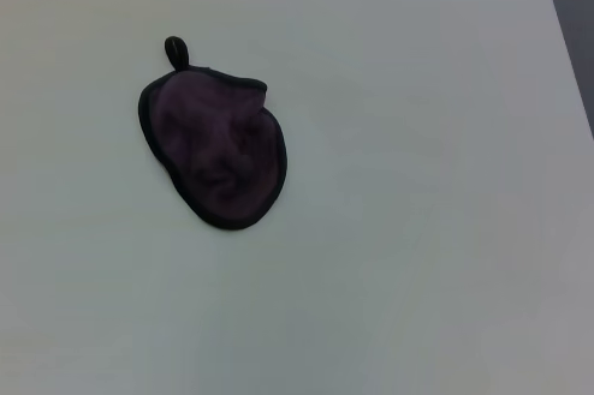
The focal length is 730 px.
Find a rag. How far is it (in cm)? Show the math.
Location: (220, 143)
Endpoints: (138, 101), (284, 178)
Apparent size = √((284 − 138)² + (178 − 101)²) = 165 px
Physical size ≈ 14.5 cm
Distance = focal length × physical size ÷ apparent size = 730 × 14.5 ÷ 165 = 64.2 cm
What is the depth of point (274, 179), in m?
0.584
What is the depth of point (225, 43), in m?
0.683
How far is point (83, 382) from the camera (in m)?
0.495
